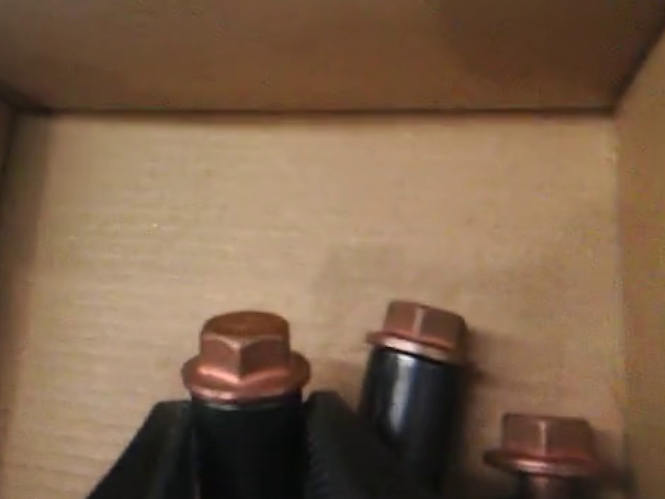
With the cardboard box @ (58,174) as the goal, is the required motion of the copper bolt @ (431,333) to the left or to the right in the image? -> Left
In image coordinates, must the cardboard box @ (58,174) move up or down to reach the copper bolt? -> Down
